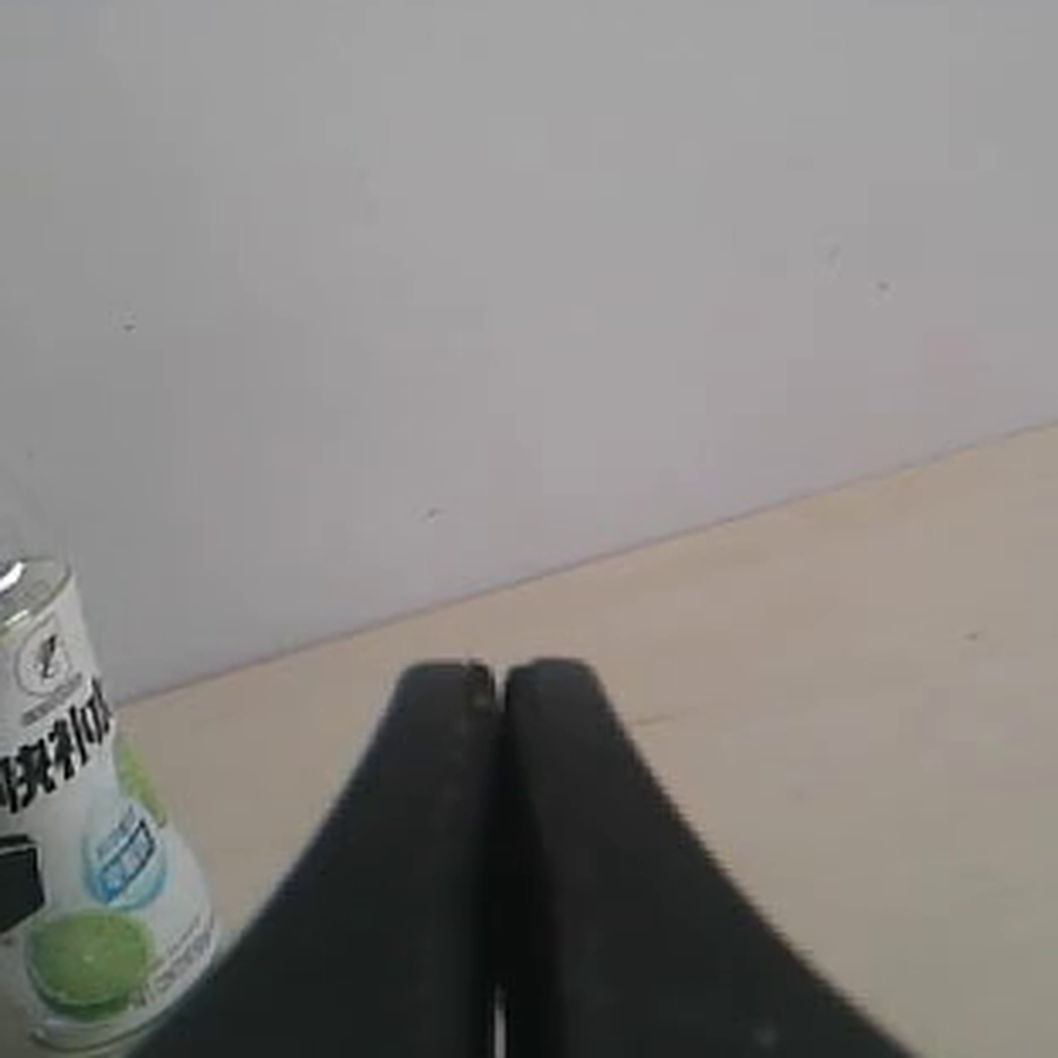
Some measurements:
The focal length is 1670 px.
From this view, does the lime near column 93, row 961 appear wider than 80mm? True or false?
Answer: False.
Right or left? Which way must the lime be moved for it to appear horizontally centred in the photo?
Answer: Right.
